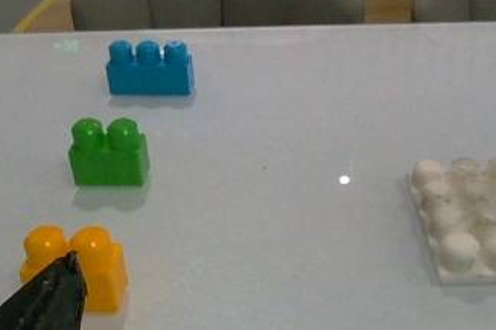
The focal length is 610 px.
The physical width of the block at (151,72) comes out to 6.3 centimetres.
At its longest, the block at (151,72) measures roughly 10.1 centimetres.
The camera's distance to the block at (151,72) comes out to 70.6 centimetres.
